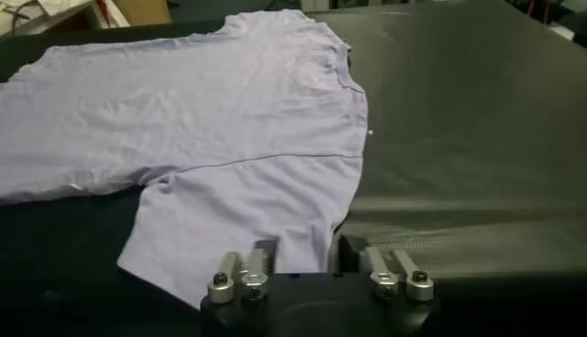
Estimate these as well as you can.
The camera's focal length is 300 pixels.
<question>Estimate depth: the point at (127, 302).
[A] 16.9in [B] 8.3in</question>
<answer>B</answer>
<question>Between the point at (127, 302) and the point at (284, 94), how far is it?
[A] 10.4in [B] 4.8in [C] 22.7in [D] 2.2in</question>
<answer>A</answer>
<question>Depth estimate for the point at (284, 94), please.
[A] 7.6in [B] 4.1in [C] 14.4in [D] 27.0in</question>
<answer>C</answer>
